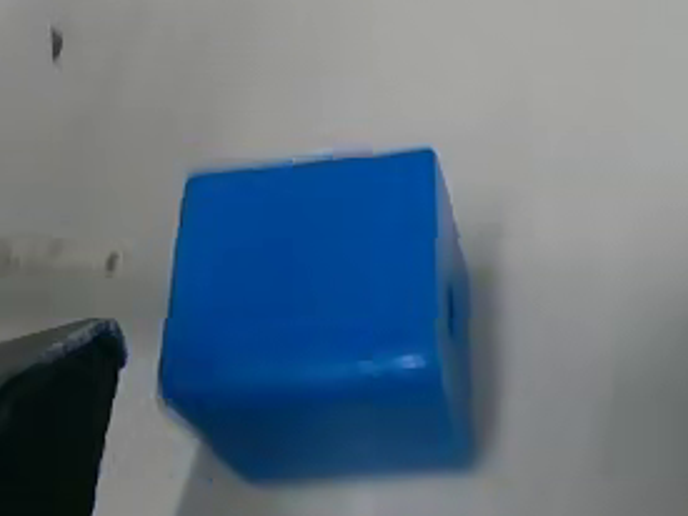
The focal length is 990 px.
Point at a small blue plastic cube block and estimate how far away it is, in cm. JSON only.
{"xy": [313, 339], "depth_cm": 9.7}
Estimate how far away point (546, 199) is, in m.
0.128
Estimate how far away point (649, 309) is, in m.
0.117
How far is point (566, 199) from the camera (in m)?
0.127
